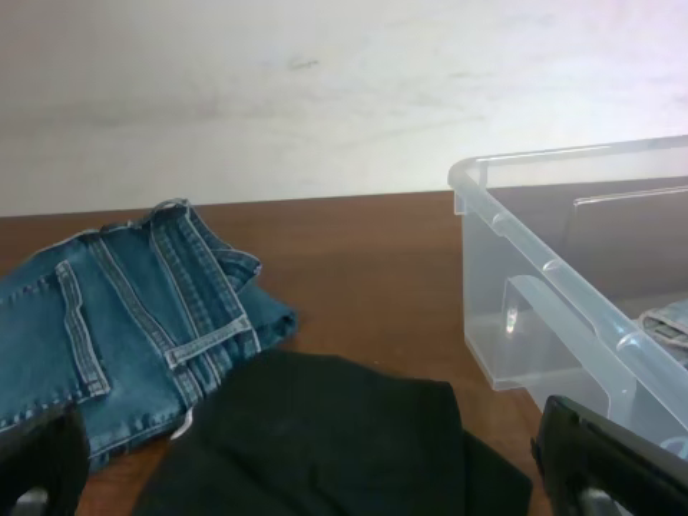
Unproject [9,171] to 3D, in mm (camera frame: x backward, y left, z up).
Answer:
(-598, 452, 117)

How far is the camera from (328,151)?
600 mm

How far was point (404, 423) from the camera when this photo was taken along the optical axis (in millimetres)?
261

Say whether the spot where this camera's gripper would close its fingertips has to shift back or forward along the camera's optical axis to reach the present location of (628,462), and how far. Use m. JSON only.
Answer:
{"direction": "back", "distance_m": 0.024}

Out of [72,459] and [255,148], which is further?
[255,148]

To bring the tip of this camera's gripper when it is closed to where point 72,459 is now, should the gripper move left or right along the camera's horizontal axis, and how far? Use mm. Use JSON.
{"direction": "left", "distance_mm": 46}

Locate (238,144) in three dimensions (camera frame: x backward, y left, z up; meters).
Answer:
(-0.590, 0.136, 0.146)

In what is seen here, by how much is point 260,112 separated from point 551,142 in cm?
36.9

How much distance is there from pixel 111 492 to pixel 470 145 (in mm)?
531

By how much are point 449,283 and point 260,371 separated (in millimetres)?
212

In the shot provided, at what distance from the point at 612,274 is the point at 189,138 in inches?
19.21

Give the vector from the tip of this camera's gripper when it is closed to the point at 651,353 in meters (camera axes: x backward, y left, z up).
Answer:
(-0.079, -0.118, -0.001)

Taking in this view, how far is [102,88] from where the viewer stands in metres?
0.55

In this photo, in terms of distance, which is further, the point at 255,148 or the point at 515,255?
the point at 255,148

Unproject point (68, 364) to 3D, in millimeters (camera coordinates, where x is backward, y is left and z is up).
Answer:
(-300, 185, -72)

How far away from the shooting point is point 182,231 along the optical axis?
0.41 meters

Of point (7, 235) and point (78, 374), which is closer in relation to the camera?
point (78, 374)

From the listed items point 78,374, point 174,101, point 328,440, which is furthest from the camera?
point 174,101

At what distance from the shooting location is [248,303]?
1.208 ft

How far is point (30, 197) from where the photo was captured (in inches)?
24.34

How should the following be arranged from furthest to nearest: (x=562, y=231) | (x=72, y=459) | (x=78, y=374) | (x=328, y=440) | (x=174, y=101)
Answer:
(x=174, y=101) → (x=562, y=231) → (x=78, y=374) → (x=328, y=440) → (x=72, y=459)

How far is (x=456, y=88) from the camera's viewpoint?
1.853ft

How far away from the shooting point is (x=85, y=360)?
0.30m

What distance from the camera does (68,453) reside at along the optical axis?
8.5 cm

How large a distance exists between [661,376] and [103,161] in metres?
0.63

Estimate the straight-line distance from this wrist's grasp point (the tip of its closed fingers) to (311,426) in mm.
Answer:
174

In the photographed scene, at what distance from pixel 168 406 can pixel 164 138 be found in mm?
402
